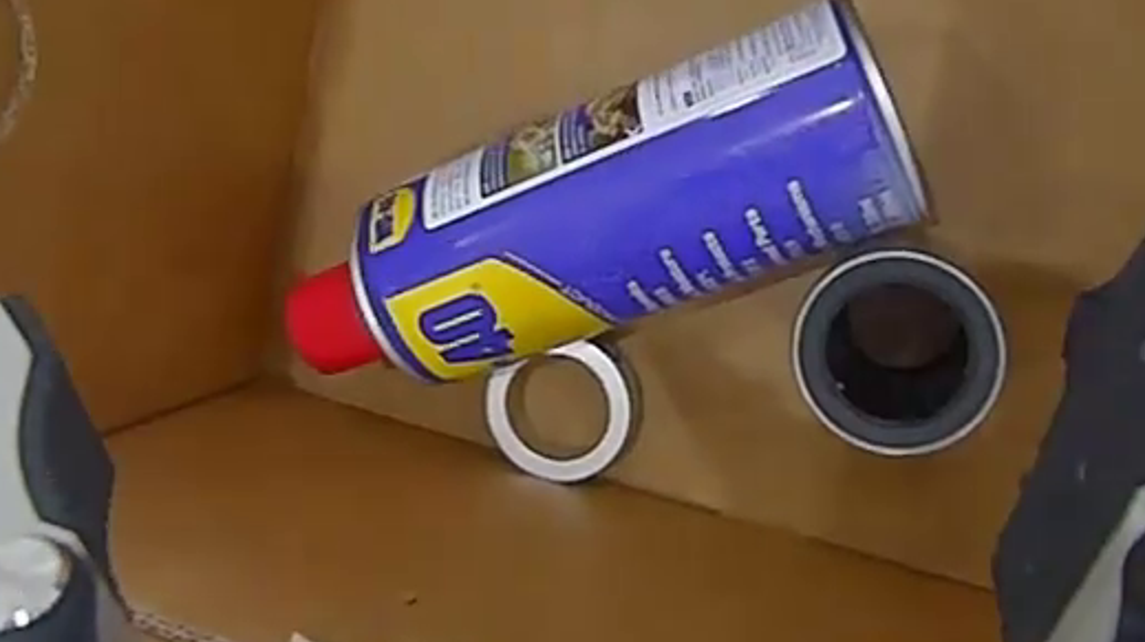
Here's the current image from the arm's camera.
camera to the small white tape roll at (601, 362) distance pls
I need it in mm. It's 341 mm away.
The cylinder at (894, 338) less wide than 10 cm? Yes.
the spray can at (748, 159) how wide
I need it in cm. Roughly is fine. Close to 6 cm.
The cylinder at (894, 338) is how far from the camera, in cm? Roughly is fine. 28 cm from the camera.
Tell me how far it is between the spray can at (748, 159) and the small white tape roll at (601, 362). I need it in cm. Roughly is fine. They're about 10 cm apart.
